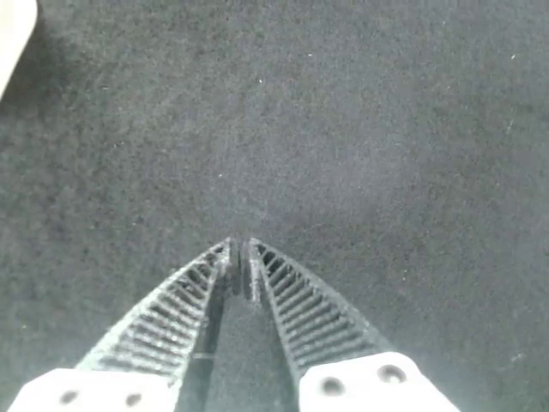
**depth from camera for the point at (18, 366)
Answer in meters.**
Somewhere near 0.144 m.

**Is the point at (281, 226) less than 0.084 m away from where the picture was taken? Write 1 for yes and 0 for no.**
0

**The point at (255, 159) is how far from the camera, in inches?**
Looks like 6.3 in.

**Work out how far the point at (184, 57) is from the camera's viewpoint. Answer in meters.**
Around 0.156 m.

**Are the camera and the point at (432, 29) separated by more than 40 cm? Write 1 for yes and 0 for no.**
0

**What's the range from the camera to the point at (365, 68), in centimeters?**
Maybe 17.0 cm.

